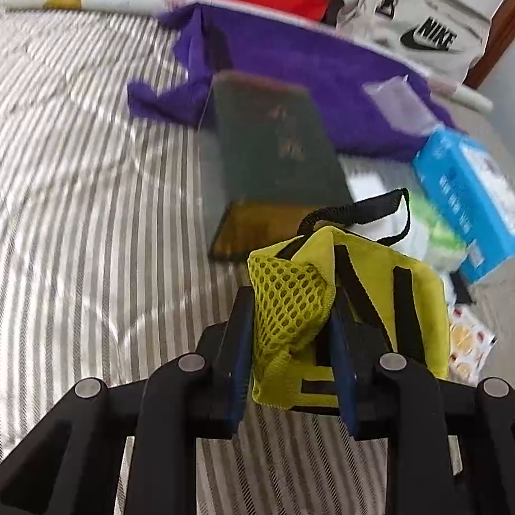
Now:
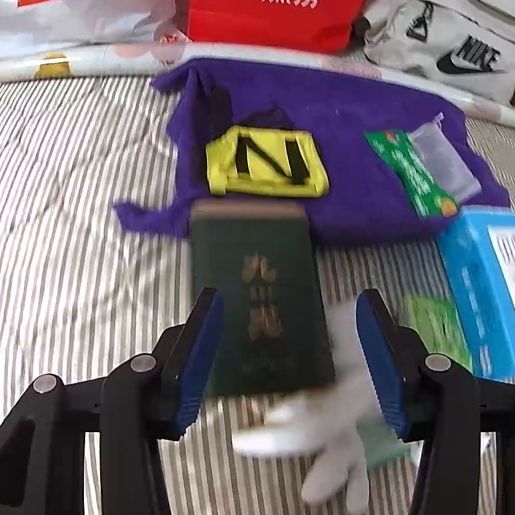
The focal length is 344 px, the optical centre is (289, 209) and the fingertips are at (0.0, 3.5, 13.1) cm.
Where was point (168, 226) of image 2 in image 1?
[181, 103]
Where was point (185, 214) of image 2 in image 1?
[201, 89]
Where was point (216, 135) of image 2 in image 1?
[216, 60]
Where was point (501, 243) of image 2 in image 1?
[474, 157]
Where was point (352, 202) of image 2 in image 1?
[336, 120]
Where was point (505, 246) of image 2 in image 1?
[478, 160]
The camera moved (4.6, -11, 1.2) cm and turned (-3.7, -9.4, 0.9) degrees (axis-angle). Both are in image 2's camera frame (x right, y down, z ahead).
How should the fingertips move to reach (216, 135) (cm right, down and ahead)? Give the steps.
Match in image 1: (216, 60)
Lens distortion: too large to triangulate
Estimated depth ≈ 32.2 cm
Right of the camera ≈ -7.1 cm
Down from the camera ≈ -7.2 cm
Offset = (right, down, depth) - fingertips = (-7.1, -7.2, 32.2) - (0.0, 3.5, 13.1) = (-7.1, -10.7, 19.1) cm
Between the fingers? no
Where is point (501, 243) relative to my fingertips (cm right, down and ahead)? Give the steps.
Match in image 1: (474, 157)
Lens distortion: too large to triangulate
Estimated depth ≈ 27.0 cm
Right of the camera ≈ 19.3 cm
Down from the camera ≈ 3.1 cm
Offset = (right, down, depth) - fingertips = (19.3, 3.1, 27.0) - (0.0, 3.5, 13.1) = (19.3, -0.4, 13.9) cm
Between the fingers? no
